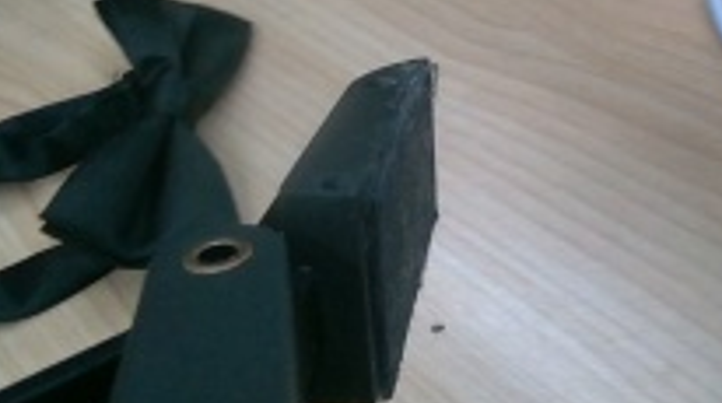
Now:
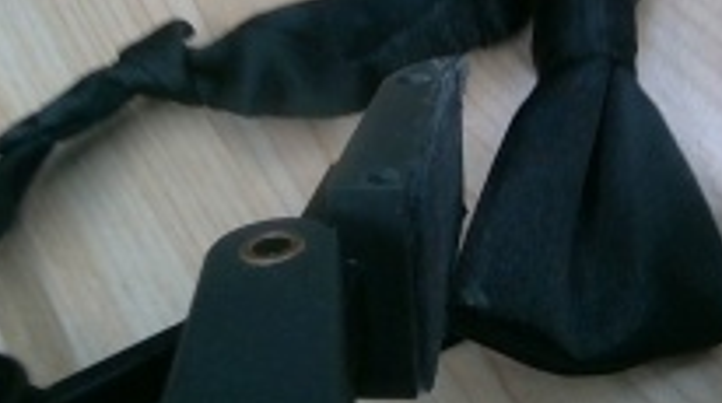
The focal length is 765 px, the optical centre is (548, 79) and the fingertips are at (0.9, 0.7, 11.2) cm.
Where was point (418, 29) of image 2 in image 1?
[74, 120]
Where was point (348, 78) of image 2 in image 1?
[40, 151]
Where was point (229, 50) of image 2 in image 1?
out of view
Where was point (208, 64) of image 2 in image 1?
out of view
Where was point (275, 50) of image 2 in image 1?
out of view
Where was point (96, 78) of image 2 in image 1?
out of view
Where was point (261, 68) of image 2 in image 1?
out of view
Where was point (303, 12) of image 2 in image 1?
[16, 123]
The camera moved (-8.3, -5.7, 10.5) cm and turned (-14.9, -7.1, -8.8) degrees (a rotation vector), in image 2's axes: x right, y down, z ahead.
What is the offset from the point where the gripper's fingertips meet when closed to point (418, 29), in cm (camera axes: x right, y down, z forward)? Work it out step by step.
Match in image 1: (74, 120)
Lens distortion: small
With the camera's turn undone = (74, 120) rotated by (14.9, 7.1, 8.8) degrees = (199, -141)
Shift in x = 199 - 418 = -219 px
Pixels from centre = 199 - 548 = -349 px
Depth = (focal length × move right - pixels from centre × move ahead) / shift = (765 × (-8.3) - (-349) × 10.5) / (-219) = (-6349.5 - (-3664.5)) / (-219) = -2685 / (-219) = 12.3 cm
Right of the camera = (x - centre x) × depth / focal length = (418 - 548) × 12.3 / 765 = -2.1 cm
Down from the camera = (y - centre y) × depth / focal length = (29 - 79) × 12.3 / 765 = -0.8 cm
Offset = (right, down, depth) - fingertips = (-2.1, -0.8, 12.3) - (0.9, 0.7, 11.2) = (-3.0, -1.5, 1.1) cm
Between the fingers? maybe
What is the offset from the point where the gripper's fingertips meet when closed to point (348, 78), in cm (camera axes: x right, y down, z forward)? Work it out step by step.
Match in image 1: (40, 151)
Lens distortion: small
With the camera's turn undone = (40, 151) rotated by (14.9, 7.1, 8.8) degrees = (168, -115)
Shift in y = -115 - 78 = -193 px
Pixels from centre = -115 - 79 = -194 px
Depth = (focal length × move down - pixels from centre × move ahead) / shift = (765 × (-5.7) - (-194) × 10.5) / (-193) = (-4360.5 - (-2037)) / (-193) = -2323.5 / (-193) = 12.0 cm
Right of the camera = (x - centre x) × depth / focal length = (348 - 548) × 12.0 / 765 = -3.1 cm
Down from the camera = (y - centre y) × depth / focal length = (78 - 79) × 12.0 / 765 = 0.0 cm
Offset = (right, down, depth) - fingertips = (-3.1, 0.0, 12.0) - (0.9, 0.7, 11.2) = (-4.0, -0.7, 0.8) cm
Between the fingers? maybe
